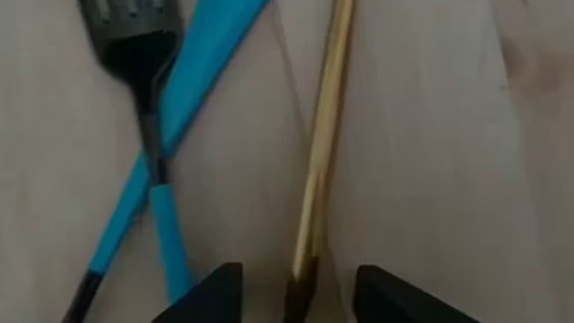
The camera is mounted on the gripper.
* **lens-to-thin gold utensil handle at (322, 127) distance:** 4.3in
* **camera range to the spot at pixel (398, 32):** 4.4in
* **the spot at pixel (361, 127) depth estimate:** 4.4in
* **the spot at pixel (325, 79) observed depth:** 4.4in
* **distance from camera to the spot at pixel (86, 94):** 4.4in
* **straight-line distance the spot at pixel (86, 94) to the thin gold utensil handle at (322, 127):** 2.1in
